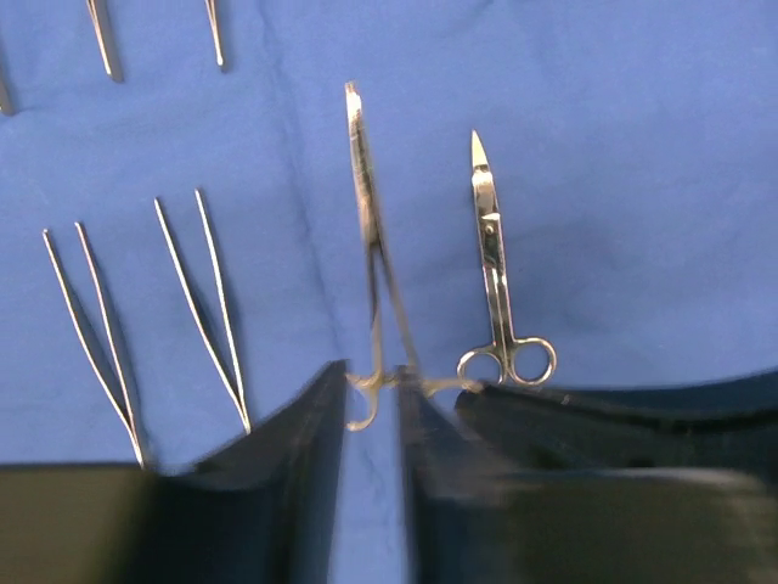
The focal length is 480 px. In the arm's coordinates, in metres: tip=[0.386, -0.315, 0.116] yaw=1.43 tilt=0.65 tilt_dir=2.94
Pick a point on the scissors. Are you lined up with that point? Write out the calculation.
Scissors: pixel (503, 347)
Spot straight below the gripper: (369, 307)
Offset right in the picture: about 0.071 m
Offset up in the picture: about -0.022 m
Picture right, in the arm's axes = (cos(yaw), sin(yaw)) = (cos(1.43), sin(1.43)) = (0.140, 0.990)
Picture up, in the arm's axes = (-sin(yaw), cos(yaw)) = (-0.990, 0.140)
Move = offset right * picture right + offset up * picture up = 0.071 * (0.140, 0.990) + (-0.022) * (-0.990, 0.140) = (0.032, 0.067) m
Target = tip + move = (0.386, -0.315) + (0.032, 0.067) = (0.418, -0.248) m
Distance to move = sqrt(0.032^2 + 0.067^2) = 0.074 m
Lined up (within 0.02 m)? 0.074 >= 0.02, so no
